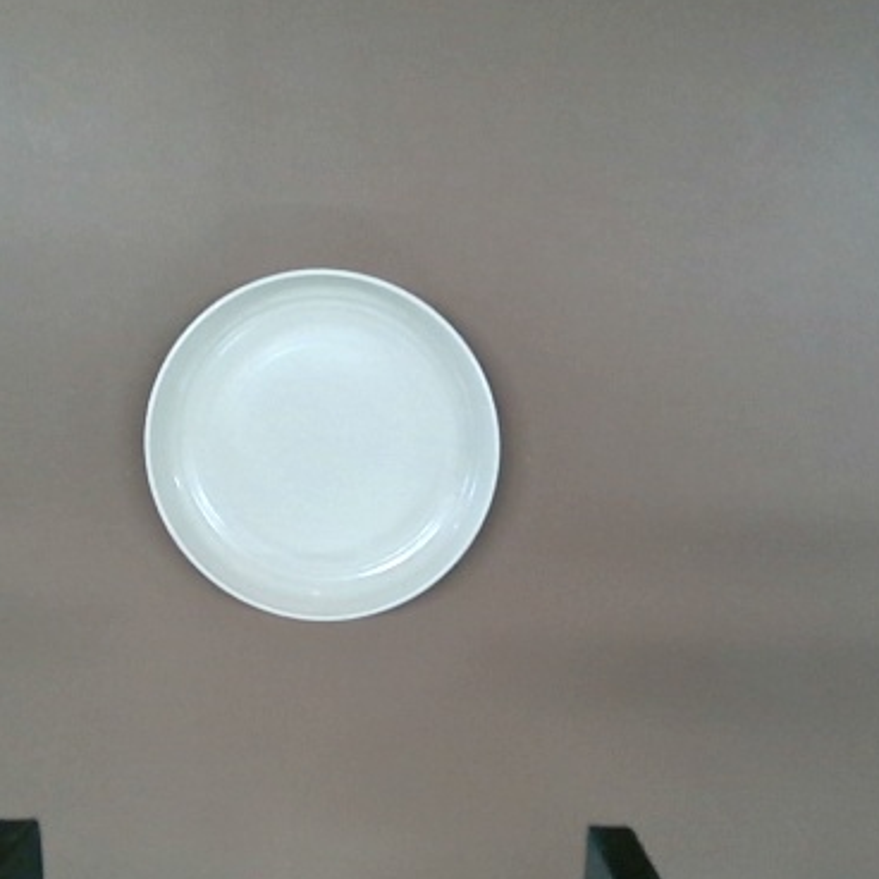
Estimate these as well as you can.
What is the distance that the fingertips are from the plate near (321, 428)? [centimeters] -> Around 38.7 centimeters, I'd say.
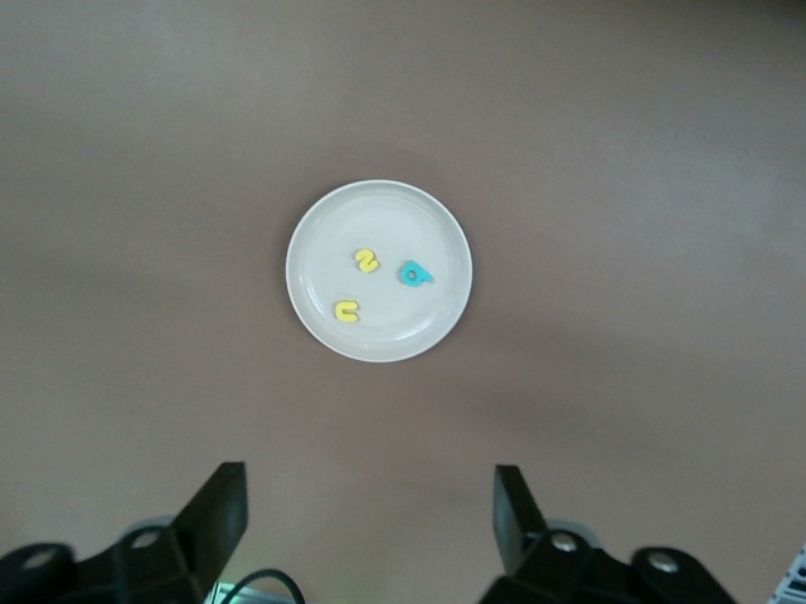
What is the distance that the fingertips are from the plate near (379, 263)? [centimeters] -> Around 38.8 centimeters, I'd say.
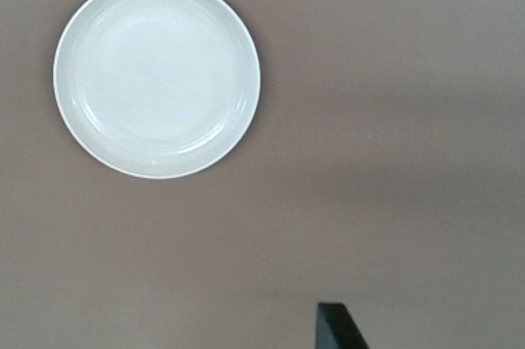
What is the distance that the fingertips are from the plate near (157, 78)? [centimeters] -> Around 40.2 centimeters, I'd say.
